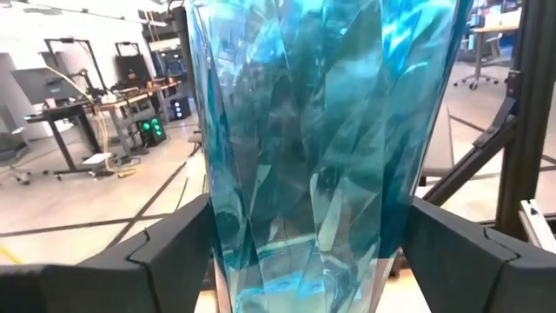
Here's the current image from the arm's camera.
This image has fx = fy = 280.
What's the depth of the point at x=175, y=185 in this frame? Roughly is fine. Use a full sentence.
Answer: In camera coordinates, the point at x=175, y=185 has a depth of 305 cm.
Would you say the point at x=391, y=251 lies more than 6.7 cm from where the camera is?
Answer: Yes.
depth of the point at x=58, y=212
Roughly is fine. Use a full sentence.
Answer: The image puts the point at x=58, y=212 at a depth of 286 cm.
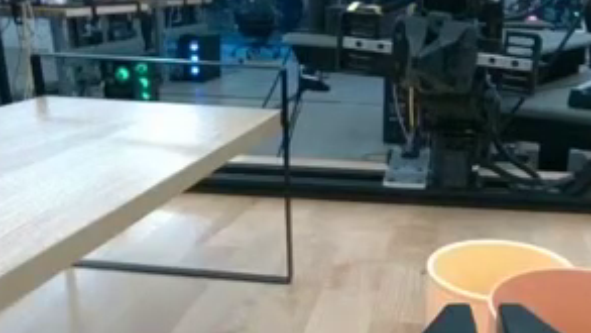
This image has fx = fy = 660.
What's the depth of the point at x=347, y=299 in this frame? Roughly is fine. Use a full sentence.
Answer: In camera coordinates, the point at x=347, y=299 has a depth of 52 cm.
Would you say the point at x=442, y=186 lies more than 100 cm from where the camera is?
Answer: No.
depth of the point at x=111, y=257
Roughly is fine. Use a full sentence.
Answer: The image puts the point at x=111, y=257 at a depth of 62 cm.
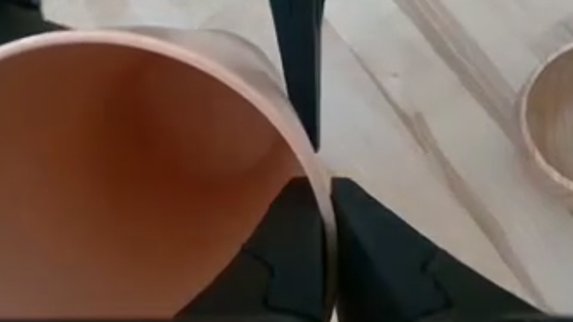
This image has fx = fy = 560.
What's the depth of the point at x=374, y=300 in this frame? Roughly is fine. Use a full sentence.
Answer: In camera coordinates, the point at x=374, y=300 has a depth of 7 cm.
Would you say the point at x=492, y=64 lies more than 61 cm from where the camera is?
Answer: No.
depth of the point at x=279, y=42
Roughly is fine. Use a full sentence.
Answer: The image puts the point at x=279, y=42 at a depth of 16 cm.
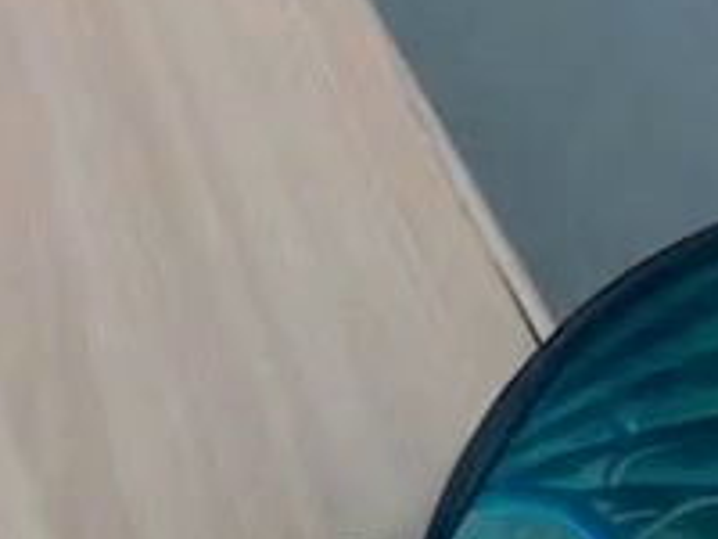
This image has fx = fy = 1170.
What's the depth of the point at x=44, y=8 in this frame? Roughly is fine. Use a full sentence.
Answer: In camera coordinates, the point at x=44, y=8 has a depth of 30 cm.
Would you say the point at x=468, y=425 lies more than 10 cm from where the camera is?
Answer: Yes.
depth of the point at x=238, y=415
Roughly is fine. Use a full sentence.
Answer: The image puts the point at x=238, y=415 at a depth of 27 cm.
